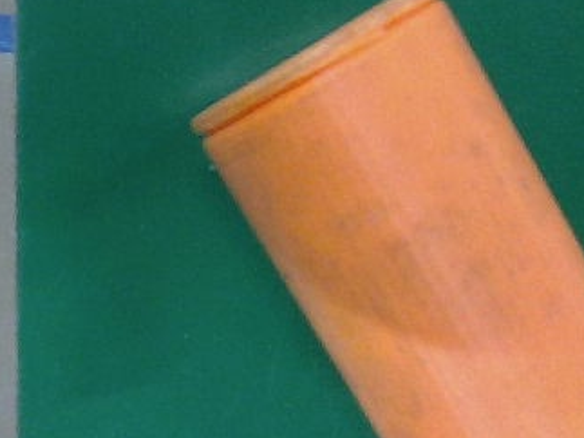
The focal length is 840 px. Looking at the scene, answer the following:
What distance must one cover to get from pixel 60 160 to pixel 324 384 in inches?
2.64

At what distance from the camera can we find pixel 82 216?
0.157 metres

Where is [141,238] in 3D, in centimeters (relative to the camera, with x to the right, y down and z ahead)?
(-2.9, 0.4, 15.9)

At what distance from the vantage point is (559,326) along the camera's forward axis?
0.439 feet

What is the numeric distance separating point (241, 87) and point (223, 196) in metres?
0.021

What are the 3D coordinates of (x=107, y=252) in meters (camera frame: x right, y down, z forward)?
(-0.035, 0.006, 0.159)

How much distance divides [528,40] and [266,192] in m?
0.062

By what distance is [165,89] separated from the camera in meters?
0.155

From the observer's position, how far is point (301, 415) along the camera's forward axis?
16.8cm

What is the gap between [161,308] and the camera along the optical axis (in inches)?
6.38

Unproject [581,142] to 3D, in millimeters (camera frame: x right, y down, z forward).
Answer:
(55, -15, 163)

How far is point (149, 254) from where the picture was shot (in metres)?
0.160

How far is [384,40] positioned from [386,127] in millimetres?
13

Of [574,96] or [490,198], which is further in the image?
[574,96]

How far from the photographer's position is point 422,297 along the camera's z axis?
0.130m

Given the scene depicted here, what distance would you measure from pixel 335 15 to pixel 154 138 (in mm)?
41

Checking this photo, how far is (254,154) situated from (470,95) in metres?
0.036

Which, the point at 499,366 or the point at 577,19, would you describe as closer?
the point at 499,366

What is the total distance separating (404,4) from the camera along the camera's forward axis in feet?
0.509

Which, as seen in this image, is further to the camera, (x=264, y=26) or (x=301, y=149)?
(x=264, y=26)

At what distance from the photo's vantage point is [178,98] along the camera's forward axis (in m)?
0.155
